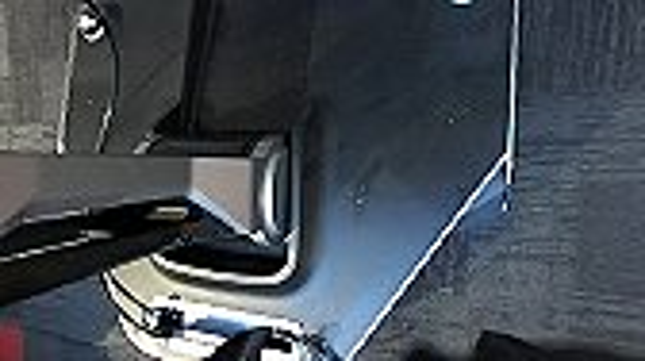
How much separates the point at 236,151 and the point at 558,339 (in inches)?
26.08

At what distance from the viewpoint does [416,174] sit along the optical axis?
379 mm

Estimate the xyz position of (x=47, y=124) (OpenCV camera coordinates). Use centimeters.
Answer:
(-75.1, -16.6, 93.8)

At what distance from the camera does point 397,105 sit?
39.0cm

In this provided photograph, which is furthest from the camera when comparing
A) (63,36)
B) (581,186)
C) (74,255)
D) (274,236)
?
(63,36)

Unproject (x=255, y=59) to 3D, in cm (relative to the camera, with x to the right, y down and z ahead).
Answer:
(-8.5, -18.0, 48.6)

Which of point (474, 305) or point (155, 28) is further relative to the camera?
point (474, 305)

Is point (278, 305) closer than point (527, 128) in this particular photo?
Yes

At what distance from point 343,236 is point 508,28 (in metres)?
0.291

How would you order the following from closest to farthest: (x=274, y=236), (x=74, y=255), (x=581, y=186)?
(x=74, y=255), (x=274, y=236), (x=581, y=186)

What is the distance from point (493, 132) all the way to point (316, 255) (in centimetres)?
23.9

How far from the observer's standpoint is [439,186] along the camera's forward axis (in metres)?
0.371

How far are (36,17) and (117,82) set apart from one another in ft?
2.289

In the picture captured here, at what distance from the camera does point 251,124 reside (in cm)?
47.2

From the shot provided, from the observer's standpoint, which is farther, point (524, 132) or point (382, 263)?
point (524, 132)

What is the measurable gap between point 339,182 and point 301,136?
7.2 centimetres

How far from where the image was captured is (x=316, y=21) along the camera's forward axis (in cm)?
42.7

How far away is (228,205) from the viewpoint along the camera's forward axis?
30.1 centimetres

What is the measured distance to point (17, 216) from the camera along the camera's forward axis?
154 millimetres

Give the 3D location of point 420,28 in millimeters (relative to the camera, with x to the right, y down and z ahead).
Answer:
(124, -179, 387)

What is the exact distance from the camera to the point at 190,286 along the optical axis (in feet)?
1.453

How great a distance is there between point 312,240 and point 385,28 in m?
0.267

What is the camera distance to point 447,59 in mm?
376
